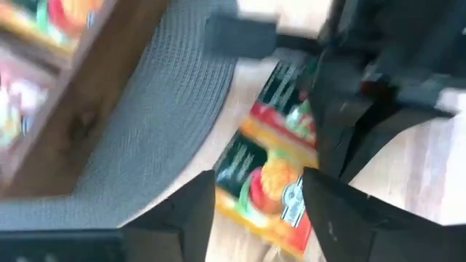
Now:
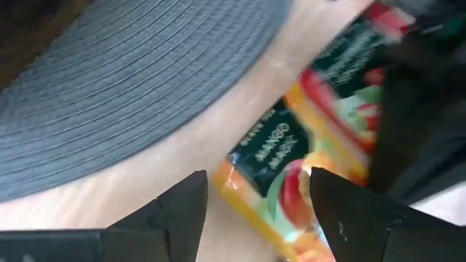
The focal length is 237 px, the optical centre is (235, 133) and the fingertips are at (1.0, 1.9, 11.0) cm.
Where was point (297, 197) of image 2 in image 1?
[262, 195]
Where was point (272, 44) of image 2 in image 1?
[227, 99]
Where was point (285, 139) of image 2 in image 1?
[246, 155]
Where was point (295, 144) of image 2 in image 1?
[254, 157]
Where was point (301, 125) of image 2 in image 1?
[258, 144]
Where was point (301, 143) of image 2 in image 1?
[260, 155]
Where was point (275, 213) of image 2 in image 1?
[247, 207]
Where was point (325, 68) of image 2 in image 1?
[268, 101]
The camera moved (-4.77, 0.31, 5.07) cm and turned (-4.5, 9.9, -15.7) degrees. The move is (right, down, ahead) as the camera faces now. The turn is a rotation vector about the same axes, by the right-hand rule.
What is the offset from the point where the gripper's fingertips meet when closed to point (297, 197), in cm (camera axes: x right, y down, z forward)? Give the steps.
In image 1: (262, 195)
Lens distortion: small
Corrected for the turn = (262, 195) rotated by (4.5, -9.9, 15.7) degrees = (206, 175)
Parallax in x = 206 - 297 = -91 px
Pixels from centre = 206 - 235 = -29 px
Depth = (focal length · move right - pixels from centre · move ahead) / parallax = (237 · (-4.77) - (-29) · 5.07) / (-91) = (-1130.49 - (-147.03)) / (-91) = -983.46 / (-91) = 10.8 cm
Right of the camera = (x - centre x) · depth / focal length = (297 - 235) · 10.8 / 237 = 2.8 cm
Down from the camera = (y - centre y) · depth / focal length = (197 - 133) · 10.8 / 237 = 2.9 cm
From the fingertips = (right, down, depth) - fingertips = (2.8, 2.9, 10.8) - (1.0, 1.9, 11.0) = (1.8, 1.0, -0.2) cm
Is that point where the fingertips would close? yes
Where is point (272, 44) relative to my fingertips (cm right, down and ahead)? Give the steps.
In image 1: (227, 99)
Lens distortion: small
Corrected for the turn = (227, 99) rotated by (4.5, -9.9, 15.7) degrees = (198, 73)
Parallax in x = 198 - 272 = -74 px
Pixels from centre = 198 - 235 = -37 px
Depth = (focal length · move right - pixels from centre · move ahead) / parallax = (237 · (-4.77) - (-37) · 5.07) / (-74) = (-1130.49 - (-187.59)) / (-74) = -942.9 / (-74) = 12.7 cm
Right of the camera = (x - centre x) · depth / focal length = (272 - 235) · 12.7 / 237 = 2.0 cm
Down from the camera = (y - centre y) · depth / focal length = (44 - 133) · 12.7 / 237 = -4.8 cm
From the fingertips = (right, down, depth) - fingertips = (2.0, -4.8, 12.7) - (1.0, 1.9, 11.0) = (1.0, -6.7, 1.7) cm
Is that point where the fingertips would close? no
